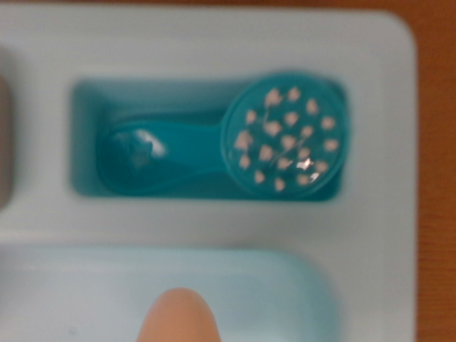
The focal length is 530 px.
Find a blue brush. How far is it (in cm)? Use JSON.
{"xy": [277, 140], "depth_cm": 16.8}
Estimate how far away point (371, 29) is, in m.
0.178
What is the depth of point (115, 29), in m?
0.178
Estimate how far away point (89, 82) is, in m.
0.182
